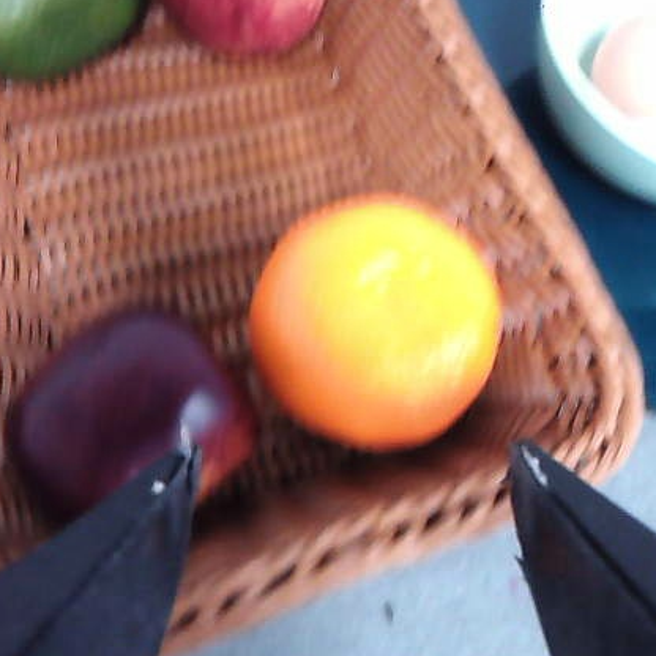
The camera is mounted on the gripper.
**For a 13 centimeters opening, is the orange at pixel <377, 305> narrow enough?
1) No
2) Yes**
2)

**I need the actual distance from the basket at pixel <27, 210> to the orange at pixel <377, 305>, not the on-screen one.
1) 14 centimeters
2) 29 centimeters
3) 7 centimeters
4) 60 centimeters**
1)

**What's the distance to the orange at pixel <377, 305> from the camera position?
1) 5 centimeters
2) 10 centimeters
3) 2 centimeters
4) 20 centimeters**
4)

